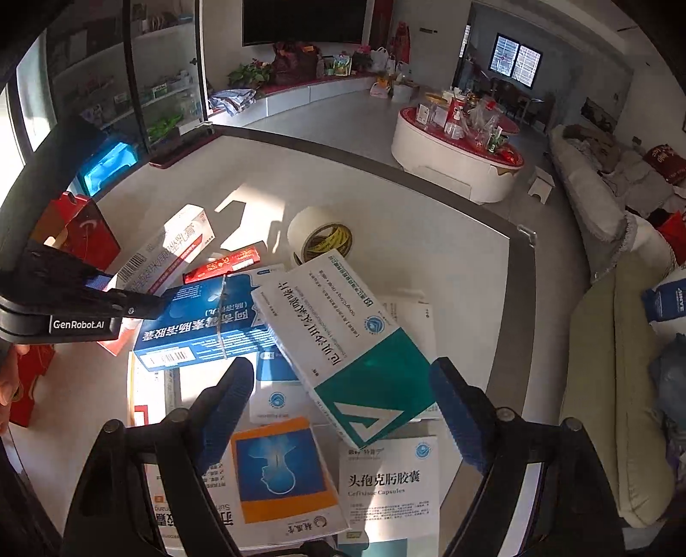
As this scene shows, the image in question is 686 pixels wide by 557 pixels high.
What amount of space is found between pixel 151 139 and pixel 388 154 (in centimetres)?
155.2

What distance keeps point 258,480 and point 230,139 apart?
54.2cm

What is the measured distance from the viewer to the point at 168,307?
0.18 metres

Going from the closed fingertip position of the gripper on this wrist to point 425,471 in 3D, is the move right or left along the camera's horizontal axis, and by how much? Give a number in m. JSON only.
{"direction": "right", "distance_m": 0.058}

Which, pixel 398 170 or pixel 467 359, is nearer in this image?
pixel 467 359

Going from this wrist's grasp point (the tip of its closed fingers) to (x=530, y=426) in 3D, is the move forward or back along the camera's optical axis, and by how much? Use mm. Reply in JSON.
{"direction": "back", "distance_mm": 72}

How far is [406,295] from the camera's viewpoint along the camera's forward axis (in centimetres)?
25.0

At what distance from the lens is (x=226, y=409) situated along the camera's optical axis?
0.08 meters

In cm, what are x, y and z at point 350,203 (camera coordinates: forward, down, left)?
(32.9, -11.7, -1.6)

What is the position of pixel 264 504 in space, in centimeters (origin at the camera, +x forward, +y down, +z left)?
(10.4, 11.2, 3.9)

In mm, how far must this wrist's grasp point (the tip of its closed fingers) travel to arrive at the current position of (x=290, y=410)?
65

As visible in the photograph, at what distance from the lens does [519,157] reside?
1.06 meters

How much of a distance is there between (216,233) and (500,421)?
1.020 ft

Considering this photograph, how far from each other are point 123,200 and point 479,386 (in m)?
0.55

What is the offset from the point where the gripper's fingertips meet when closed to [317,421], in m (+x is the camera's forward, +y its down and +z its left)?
(0.036, 0.050, 0.014)

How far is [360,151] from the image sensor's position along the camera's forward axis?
1571 millimetres

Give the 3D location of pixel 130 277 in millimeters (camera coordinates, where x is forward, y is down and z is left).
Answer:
(167, -14, 169)

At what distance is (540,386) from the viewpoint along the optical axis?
74.6 cm

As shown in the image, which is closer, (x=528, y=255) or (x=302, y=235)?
(x=302, y=235)

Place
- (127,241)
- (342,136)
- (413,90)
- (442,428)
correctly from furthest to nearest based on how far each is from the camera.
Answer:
(413,90), (342,136), (127,241), (442,428)

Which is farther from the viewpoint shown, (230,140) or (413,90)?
(413,90)

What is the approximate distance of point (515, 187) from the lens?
63.62 inches

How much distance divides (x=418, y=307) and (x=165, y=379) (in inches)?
8.38

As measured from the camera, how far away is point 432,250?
0.29m

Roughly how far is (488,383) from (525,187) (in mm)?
2246

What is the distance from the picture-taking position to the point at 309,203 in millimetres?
323

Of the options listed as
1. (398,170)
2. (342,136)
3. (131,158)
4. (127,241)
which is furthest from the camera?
(342,136)
